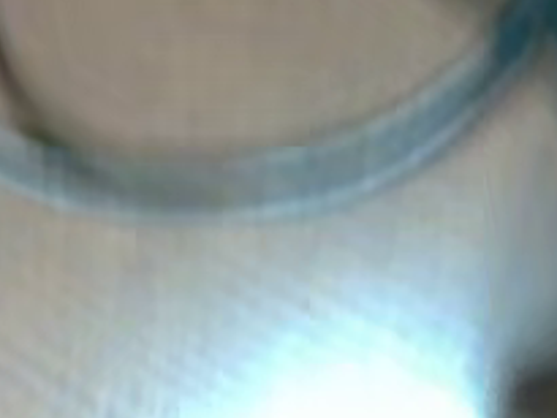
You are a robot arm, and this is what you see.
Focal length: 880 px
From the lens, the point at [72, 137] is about 0.155 m away.
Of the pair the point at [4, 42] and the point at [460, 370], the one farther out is the point at [4, 42].
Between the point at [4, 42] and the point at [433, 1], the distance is 0.075 m.
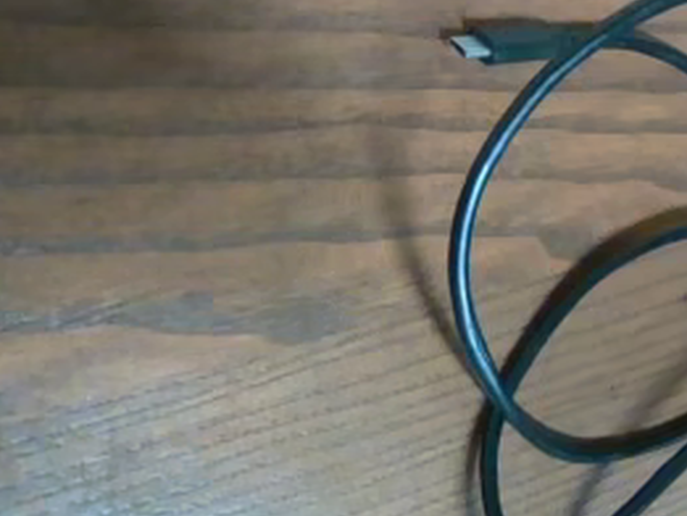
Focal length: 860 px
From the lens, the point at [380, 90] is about 0.207 m away.
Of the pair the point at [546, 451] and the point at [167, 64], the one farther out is the point at [546, 451].
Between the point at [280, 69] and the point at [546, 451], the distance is 0.116 m.
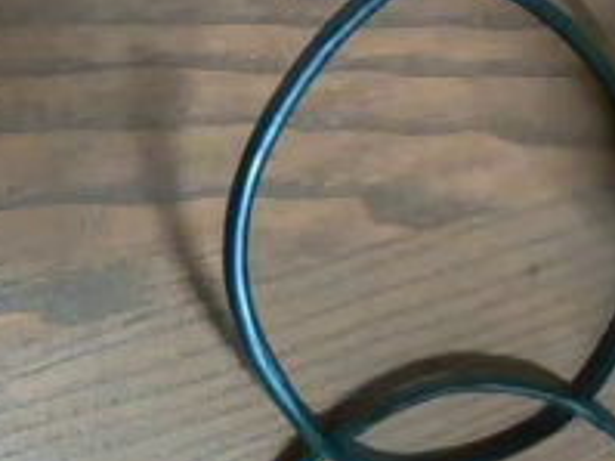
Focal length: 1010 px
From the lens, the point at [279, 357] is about 0.215 m away.
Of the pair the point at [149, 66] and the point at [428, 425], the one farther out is the point at [428, 425].
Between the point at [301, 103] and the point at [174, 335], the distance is 0.059 m.
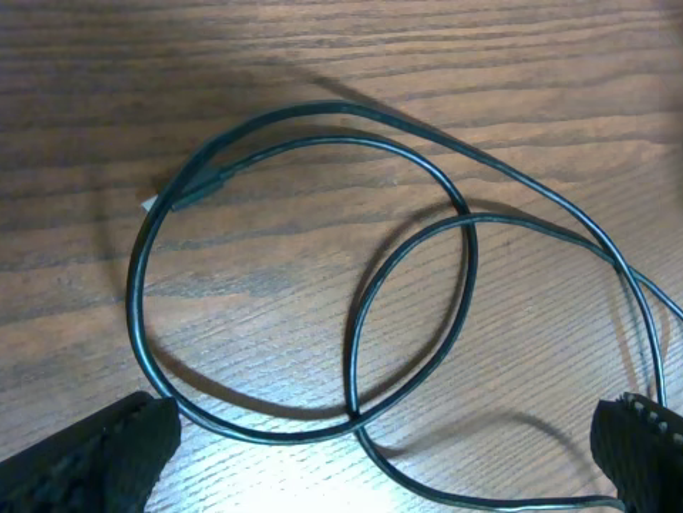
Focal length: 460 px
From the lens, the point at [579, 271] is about 0.245 m away.
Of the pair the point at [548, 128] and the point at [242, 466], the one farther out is the point at [548, 128].
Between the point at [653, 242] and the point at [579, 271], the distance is 0.068 m.
